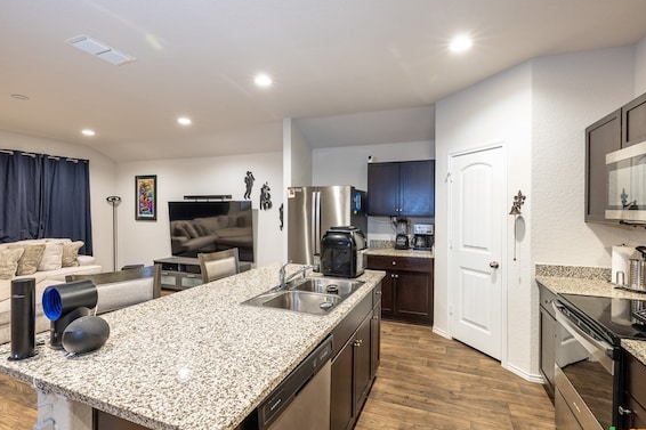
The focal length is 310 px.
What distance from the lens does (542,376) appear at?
7.83 ft

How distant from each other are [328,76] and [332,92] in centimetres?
41

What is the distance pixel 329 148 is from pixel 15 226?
17.2ft

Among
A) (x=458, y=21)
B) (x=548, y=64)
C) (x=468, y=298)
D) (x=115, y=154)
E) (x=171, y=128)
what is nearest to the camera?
(x=458, y=21)

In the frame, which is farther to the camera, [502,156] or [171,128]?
[171,128]

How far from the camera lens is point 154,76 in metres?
3.04

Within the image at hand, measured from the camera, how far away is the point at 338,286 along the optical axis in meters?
2.21

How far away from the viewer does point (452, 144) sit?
3.30 m

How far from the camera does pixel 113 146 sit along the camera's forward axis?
6.19 meters

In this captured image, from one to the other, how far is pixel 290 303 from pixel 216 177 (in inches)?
178

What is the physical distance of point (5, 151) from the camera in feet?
16.9

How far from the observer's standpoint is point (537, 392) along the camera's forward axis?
229cm

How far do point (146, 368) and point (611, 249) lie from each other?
3.09 m

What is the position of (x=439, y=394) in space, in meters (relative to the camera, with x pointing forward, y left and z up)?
(2.34, -0.92, -1.40)

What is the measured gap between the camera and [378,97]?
3473mm

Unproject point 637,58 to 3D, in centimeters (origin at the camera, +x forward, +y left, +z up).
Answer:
(222, -241, 120)

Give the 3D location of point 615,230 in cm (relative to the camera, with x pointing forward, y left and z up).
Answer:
(226, -229, -12)

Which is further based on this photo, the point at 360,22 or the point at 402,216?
the point at 402,216

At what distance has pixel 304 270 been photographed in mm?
2285

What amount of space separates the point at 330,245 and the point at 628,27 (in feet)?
8.58

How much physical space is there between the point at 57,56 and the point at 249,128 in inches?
95.4

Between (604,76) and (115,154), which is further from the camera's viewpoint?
(115,154)

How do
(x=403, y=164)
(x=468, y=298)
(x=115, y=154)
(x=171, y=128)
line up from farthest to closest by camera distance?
(x=115, y=154) → (x=171, y=128) → (x=403, y=164) → (x=468, y=298)
